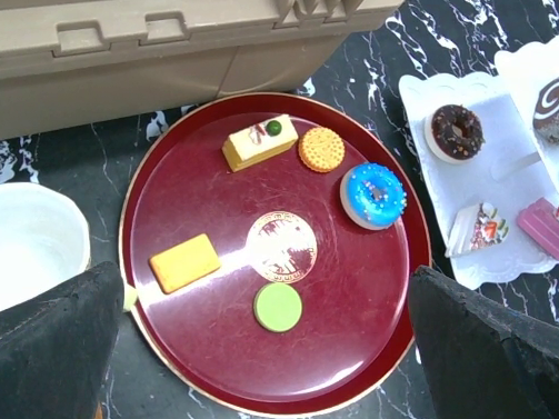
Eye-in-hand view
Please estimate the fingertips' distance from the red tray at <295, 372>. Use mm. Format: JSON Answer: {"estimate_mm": 312}
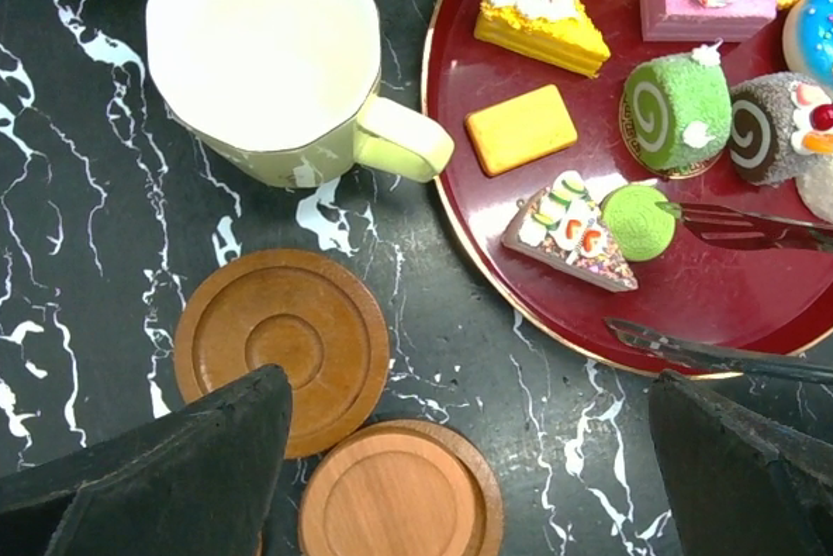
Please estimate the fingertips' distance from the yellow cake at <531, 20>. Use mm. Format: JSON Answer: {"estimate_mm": 233}
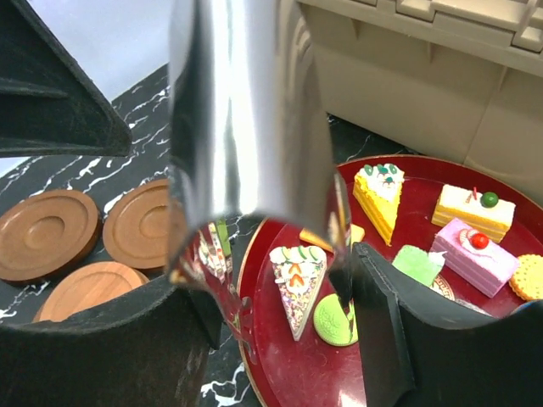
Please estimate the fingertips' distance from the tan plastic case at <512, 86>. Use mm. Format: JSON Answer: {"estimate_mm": 251}
